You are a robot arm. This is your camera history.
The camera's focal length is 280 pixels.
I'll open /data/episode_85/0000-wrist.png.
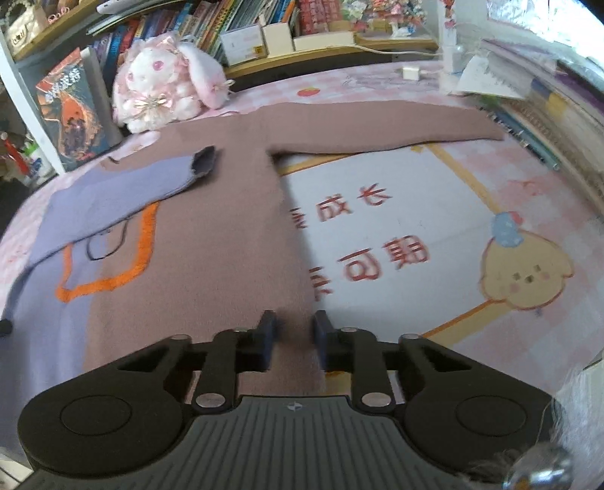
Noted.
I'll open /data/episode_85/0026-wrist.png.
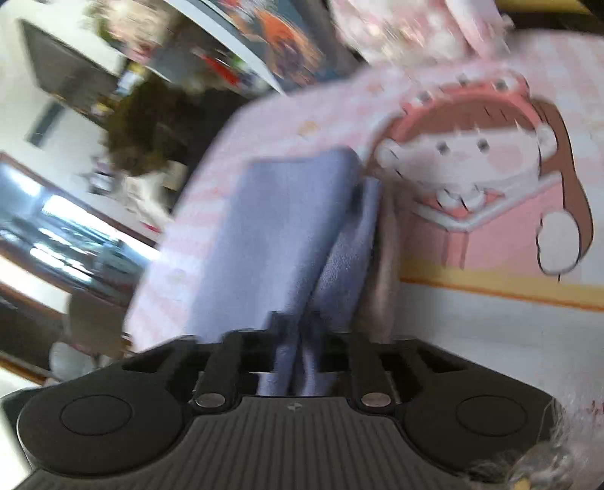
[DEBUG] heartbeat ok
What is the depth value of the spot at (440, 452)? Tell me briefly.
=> The camera is 37 millimeters from the spot at (440, 452).
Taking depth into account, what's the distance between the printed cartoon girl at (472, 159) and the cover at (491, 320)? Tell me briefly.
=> Looks like 130 millimeters.
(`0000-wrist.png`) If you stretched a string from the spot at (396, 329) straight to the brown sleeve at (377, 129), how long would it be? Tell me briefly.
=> It comes to 222 millimeters.
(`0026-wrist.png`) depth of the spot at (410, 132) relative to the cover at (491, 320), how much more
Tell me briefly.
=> It's 120 millimeters deeper.
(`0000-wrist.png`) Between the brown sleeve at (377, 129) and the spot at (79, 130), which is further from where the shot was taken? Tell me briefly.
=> The more distant is the spot at (79, 130).
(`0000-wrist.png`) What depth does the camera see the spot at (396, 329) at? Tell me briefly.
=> About 157 millimeters from the camera.
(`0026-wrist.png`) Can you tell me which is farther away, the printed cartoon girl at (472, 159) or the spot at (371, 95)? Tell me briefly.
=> The spot at (371, 95) is further.
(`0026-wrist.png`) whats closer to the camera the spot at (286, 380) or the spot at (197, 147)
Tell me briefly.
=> The spot at (286, 380), I think.
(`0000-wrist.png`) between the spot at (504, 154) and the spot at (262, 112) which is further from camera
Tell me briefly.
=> The spot at (262, 112) is the more distant one.
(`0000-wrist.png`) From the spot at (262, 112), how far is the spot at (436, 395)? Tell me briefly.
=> approx 367 millimeters
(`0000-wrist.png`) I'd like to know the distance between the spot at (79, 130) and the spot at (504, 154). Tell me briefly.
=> 687 millimeters or so.
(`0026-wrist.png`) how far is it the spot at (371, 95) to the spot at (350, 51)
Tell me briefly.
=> Looks like 99 millimeters.
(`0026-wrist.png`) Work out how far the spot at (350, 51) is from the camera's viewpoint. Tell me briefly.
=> Maybe 353 millimeters.
